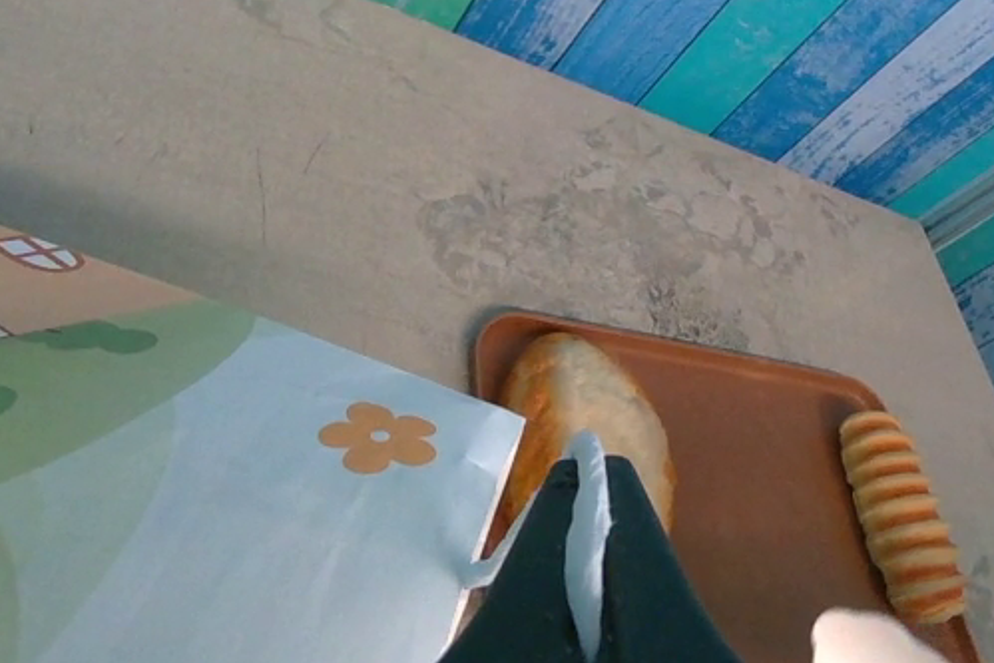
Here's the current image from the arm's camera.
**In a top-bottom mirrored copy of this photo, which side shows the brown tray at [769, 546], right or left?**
Right.

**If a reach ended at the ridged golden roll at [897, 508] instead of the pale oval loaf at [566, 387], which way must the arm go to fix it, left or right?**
Left.

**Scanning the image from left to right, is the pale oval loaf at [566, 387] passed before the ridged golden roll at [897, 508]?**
Yes.

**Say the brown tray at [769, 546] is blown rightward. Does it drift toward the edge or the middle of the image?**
The edge.

